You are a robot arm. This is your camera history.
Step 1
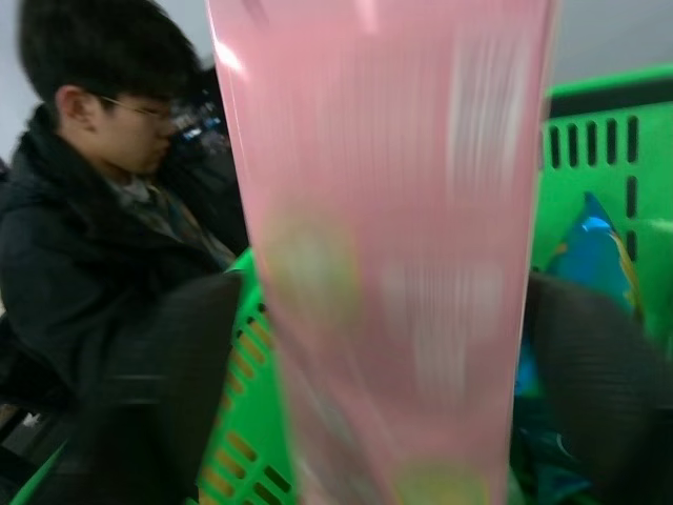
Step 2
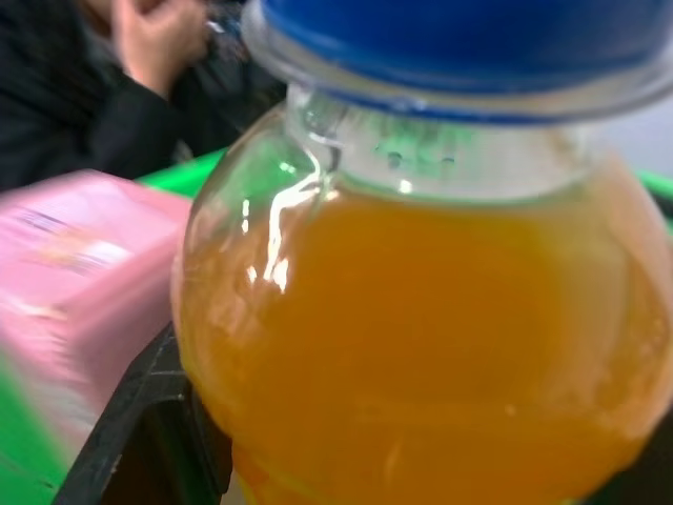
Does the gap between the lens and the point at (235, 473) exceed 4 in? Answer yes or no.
No.
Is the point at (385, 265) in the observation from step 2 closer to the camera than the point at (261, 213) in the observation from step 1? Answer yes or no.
Yes.
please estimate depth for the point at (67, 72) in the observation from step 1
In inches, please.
23
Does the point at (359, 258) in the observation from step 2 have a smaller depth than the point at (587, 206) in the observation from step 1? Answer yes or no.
Yes.
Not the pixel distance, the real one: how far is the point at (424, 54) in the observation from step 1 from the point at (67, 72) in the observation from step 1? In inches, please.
27
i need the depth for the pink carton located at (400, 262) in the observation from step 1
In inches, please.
3
